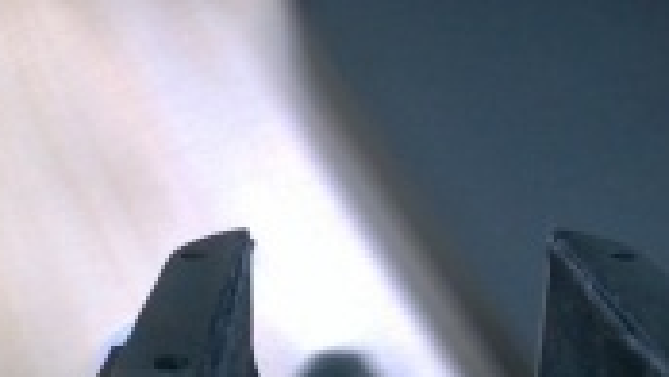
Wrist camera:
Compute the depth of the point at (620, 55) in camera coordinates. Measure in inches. 9.3 in
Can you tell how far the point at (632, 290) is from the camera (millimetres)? 84 mm
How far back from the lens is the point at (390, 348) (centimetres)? 19.8 cm
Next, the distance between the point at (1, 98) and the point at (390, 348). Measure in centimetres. 14.1 cm
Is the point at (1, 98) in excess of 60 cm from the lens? No
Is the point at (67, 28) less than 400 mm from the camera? Yes
